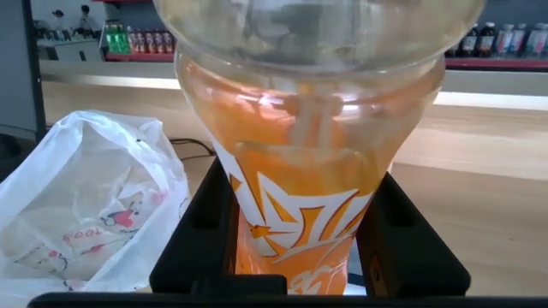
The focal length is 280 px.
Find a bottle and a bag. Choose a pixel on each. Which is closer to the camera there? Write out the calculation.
Bottle: pixel (488, 31), depth ≈ 149.2 cm
Bag: pixel (94, 195), depth ≈ 47.5 cm
Comparison: 47.5 < 149.2
Closer: bag
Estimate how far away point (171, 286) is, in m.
0.07
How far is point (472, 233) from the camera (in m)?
0.38
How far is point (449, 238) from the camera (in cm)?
37.3
